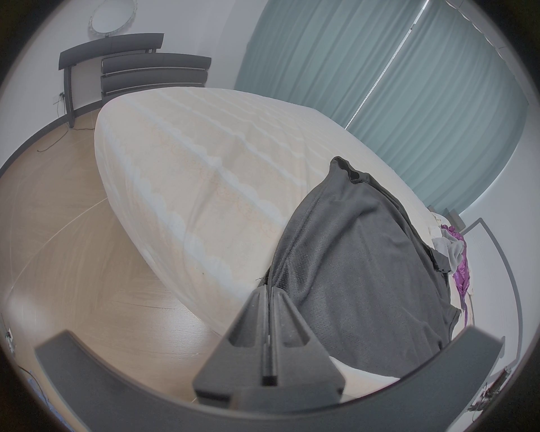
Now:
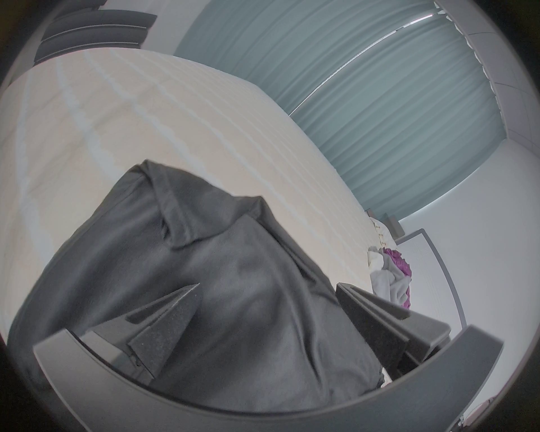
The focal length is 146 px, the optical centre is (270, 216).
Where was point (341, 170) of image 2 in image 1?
[399, 172]
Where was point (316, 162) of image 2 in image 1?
[379, 164]
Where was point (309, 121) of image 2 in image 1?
[363, 132]
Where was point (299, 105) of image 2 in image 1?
[352, 119]
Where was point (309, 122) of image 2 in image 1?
[363, 132]
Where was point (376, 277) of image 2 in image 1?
[436, 241]
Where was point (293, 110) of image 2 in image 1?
[348, 123]
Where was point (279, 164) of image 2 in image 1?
[363, 164]
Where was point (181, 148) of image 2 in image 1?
[333, 155]
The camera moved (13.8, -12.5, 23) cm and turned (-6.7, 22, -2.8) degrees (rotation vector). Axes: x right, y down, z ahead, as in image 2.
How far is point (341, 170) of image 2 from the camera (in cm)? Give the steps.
Same point in image 1: (399, 172)
Lens distortion: too large to triangulate
Depth ≈ 135.5 cm
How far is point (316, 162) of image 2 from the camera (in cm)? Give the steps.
Same point in image 1: (379, 164)
Lens distortion: too large to triangulate
Depth ≈ 60.6 cm
